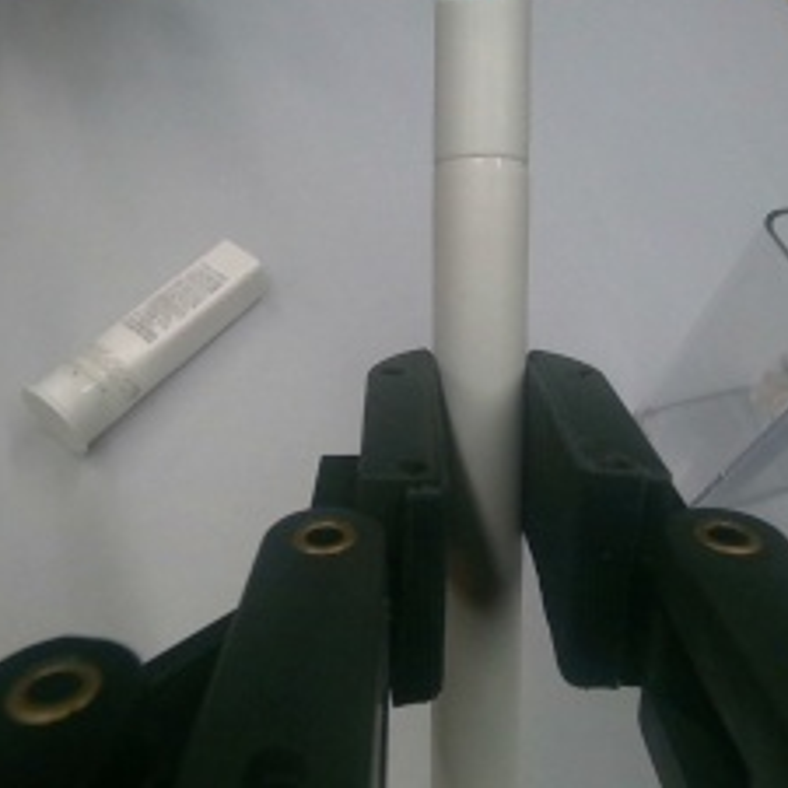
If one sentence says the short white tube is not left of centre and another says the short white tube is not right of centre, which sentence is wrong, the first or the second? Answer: the first
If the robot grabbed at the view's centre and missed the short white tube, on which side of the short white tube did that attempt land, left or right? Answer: right
